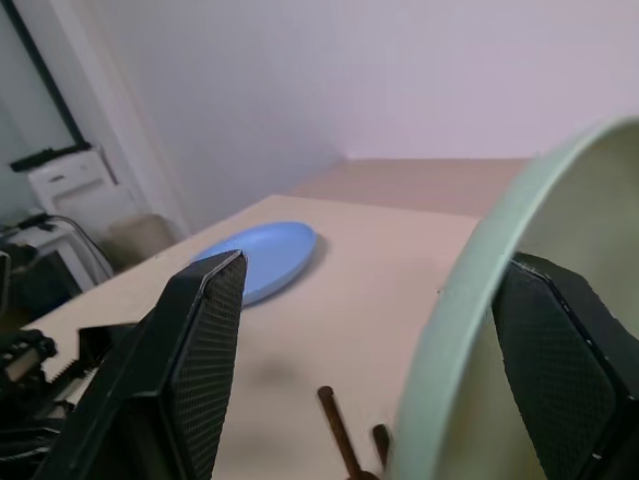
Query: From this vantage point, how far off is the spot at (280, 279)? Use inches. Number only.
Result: 18.8
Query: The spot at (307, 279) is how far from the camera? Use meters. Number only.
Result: 0.496
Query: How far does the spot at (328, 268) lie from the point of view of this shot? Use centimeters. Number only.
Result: 50.3
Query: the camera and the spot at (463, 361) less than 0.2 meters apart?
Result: yes
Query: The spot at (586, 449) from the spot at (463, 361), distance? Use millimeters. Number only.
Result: 23
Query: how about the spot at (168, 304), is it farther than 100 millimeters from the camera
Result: no
